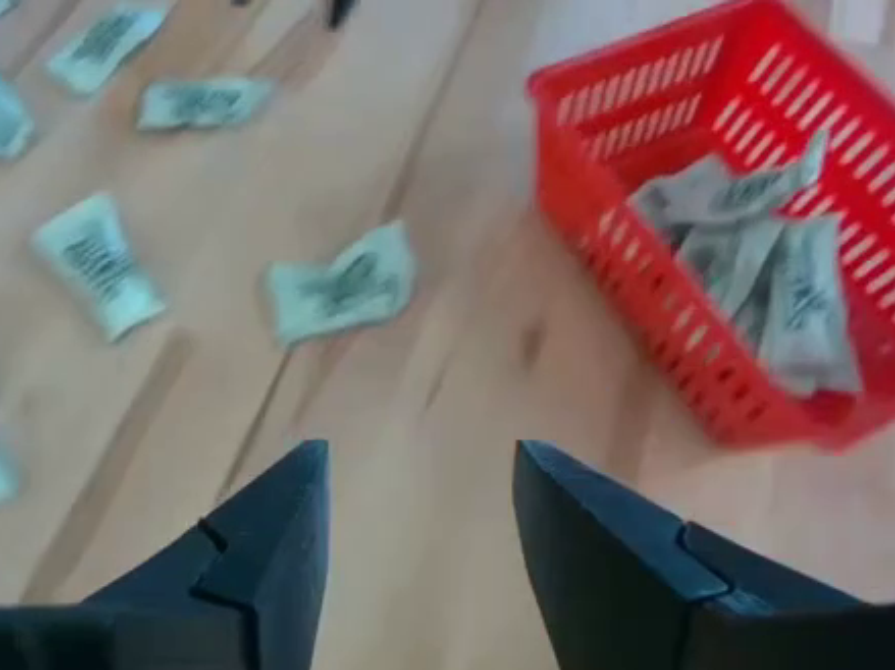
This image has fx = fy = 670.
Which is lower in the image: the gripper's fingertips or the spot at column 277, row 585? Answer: The spot at column 277, row 585
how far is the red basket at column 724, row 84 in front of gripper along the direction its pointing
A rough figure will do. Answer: 20 centimetres
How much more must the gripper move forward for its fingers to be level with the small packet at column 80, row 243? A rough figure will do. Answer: 16 centimetres
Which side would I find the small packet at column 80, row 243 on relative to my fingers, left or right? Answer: Left
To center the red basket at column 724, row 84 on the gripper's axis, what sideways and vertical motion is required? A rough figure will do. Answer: Right 13 centimetres, up 7 centimetres
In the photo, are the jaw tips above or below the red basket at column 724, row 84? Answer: Below
